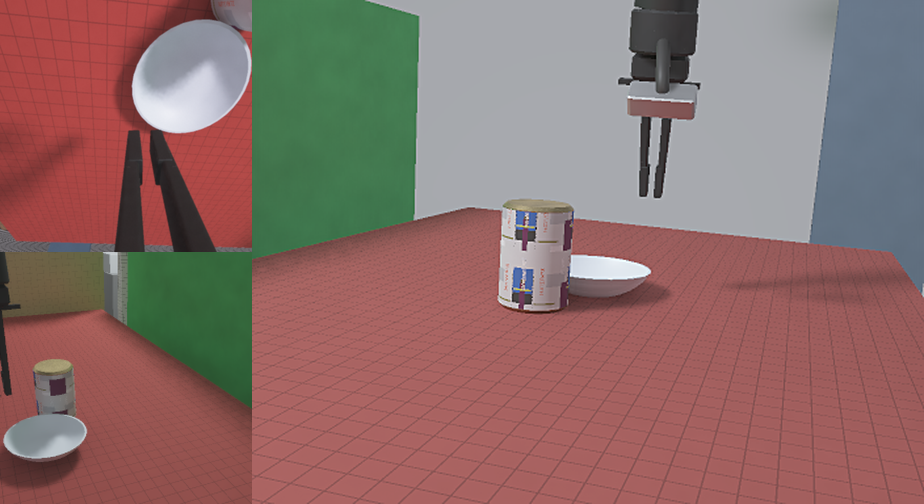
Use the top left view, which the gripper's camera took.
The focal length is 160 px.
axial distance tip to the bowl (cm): 11.1
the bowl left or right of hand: right
